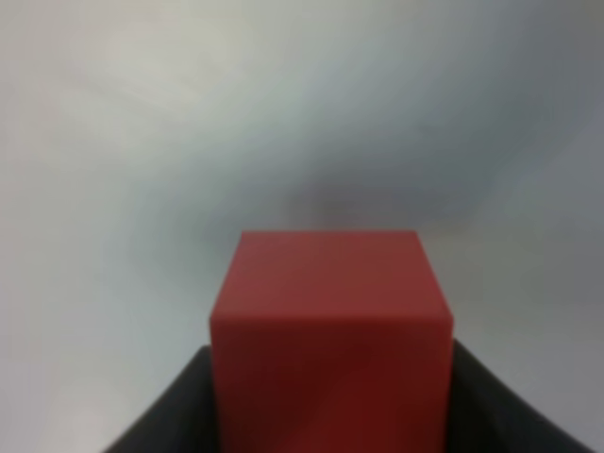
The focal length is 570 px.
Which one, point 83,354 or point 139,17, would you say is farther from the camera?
point 83,354

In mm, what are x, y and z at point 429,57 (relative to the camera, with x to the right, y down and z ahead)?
(33, -45, 153)

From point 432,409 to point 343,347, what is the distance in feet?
0.072

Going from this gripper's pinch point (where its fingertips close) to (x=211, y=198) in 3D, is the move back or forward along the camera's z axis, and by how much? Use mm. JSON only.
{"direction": "forward", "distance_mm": 49}

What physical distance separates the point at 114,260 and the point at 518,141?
12.3 cm

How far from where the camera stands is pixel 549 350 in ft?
0.600

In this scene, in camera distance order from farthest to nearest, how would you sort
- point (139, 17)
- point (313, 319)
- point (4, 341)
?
1. point (4, 341)
2. point (139, 17)
3. point (313, 319)

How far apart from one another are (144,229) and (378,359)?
9.4 cm

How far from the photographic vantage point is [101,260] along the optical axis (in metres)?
0.177

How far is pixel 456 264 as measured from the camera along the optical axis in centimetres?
17.5

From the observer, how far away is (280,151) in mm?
164

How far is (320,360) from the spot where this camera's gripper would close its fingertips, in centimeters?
1.6

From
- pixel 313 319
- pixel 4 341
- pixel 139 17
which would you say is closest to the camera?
pixel 313 319

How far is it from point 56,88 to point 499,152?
12.4cm

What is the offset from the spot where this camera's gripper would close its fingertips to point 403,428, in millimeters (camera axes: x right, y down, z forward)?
(16, 9, -10)

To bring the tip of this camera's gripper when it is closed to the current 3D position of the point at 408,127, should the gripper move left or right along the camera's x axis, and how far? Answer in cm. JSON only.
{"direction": "right", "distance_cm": 2.6}

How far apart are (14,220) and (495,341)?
0.152 meters

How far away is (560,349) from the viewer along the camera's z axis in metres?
0.183

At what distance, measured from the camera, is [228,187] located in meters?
0.168

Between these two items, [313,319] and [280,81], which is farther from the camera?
[280,81]

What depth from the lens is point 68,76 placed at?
0.517 ft

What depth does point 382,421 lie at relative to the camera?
10.9 centimetres

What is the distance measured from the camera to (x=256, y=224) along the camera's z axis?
172 mm

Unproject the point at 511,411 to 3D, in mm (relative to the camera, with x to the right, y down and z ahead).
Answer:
(38, 34, 106)

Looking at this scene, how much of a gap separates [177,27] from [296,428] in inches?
4.15

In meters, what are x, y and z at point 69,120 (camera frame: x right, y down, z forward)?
(-0.065, -0.030, 0.162)
